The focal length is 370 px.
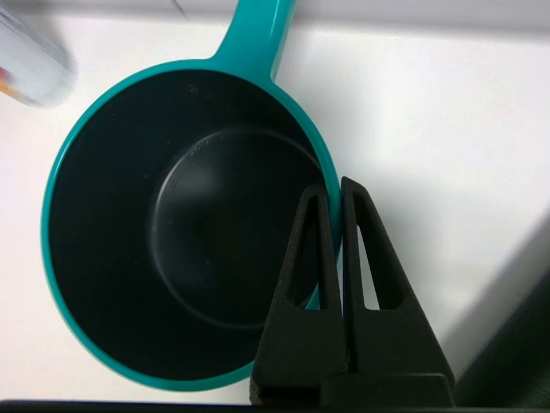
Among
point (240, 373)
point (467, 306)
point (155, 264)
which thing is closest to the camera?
point (240, 373)

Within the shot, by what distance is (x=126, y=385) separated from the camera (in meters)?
0.232

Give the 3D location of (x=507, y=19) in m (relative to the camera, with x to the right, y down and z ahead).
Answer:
(0.134, -0.108, 0.205)

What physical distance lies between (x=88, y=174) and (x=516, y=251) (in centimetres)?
20.0

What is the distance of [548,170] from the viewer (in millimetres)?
192

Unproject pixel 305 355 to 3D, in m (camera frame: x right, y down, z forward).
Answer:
(0.004, 0.019, 0.047)

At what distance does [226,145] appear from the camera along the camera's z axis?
0.129 meters

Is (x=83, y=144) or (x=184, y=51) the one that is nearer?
(x=83, y=144)

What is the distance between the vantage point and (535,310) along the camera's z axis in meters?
0.169

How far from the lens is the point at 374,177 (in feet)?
0.720

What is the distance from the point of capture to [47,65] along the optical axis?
281mm

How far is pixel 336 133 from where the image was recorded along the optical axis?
235 millimetres

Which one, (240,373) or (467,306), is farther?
(467,306)

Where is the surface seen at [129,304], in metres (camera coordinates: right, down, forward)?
(-0.044, 0.030, 0.115)

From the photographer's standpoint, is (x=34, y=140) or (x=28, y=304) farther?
(x=34, y=140)

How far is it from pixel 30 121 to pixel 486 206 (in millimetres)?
350

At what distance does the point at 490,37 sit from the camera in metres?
0.219

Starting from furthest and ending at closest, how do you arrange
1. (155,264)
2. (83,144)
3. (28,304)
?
(28,304)
(155,264)
(83,144)

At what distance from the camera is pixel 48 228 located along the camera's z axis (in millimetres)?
106

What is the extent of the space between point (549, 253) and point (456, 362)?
0.244 feet

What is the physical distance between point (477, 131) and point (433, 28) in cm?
7.4

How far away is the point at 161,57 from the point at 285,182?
22.4 centimetres

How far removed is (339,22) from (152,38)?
0.152m
